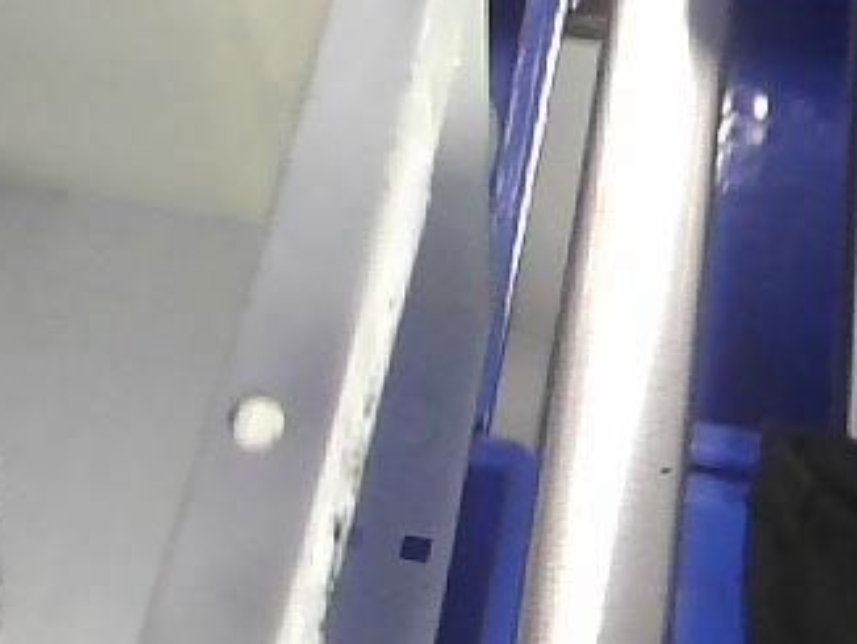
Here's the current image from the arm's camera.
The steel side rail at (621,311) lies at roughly 366 mm from the camera.
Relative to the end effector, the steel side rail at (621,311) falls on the right.
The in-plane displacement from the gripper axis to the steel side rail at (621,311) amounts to 70 mm right and 93 mm down.
